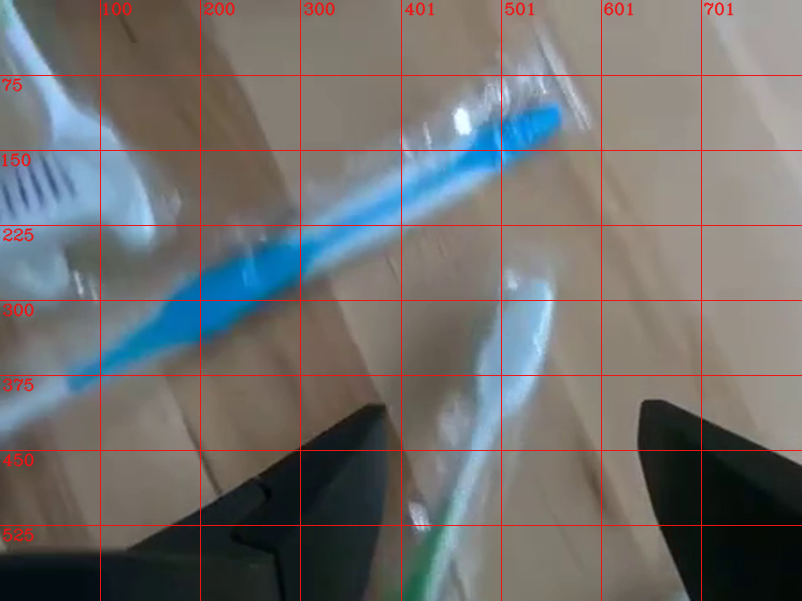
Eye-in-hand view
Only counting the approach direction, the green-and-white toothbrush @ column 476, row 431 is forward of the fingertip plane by 2.6 cm.
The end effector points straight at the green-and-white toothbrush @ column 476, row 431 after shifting 0.9 cm left and 1.7 cm down.
